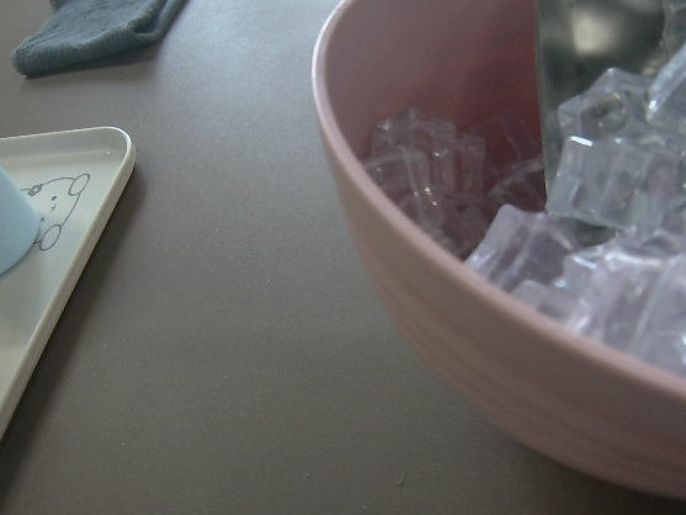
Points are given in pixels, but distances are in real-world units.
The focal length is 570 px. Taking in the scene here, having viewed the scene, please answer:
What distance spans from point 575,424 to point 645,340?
0.03 metres

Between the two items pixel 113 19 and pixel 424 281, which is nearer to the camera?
pixel 424 281

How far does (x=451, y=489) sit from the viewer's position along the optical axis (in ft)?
0.65

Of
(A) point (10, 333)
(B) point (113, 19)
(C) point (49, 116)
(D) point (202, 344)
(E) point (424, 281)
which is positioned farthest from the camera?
(B) point (113, 19)

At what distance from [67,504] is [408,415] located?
144mm

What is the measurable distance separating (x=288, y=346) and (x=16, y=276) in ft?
0.56

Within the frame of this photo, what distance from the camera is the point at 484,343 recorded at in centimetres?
11.1

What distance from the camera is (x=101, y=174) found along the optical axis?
350mm

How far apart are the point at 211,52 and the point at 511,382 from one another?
1.189 feet

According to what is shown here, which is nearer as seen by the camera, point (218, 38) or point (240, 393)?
point (240, 393)

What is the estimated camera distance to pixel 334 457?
0.21 m

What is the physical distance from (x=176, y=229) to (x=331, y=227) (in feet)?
0.29

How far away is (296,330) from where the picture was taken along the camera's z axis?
0.831 ft

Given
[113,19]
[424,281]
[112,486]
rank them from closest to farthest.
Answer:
[424,281] < [112,486] < [113,19]

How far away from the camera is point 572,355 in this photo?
0.09 meters

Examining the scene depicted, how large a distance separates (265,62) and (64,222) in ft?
0.53

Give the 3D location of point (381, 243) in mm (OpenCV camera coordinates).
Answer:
(8, -3, 122)

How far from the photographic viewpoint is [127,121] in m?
0.39

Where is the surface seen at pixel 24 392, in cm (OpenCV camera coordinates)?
(-15.1, 6.4, 27.3)

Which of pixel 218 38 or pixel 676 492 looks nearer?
pixel 676 492

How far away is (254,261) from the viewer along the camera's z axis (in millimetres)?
284

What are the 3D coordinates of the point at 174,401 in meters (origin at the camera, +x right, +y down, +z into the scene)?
(-0.073, 0.062, 0.249)

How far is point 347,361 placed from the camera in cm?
23.7
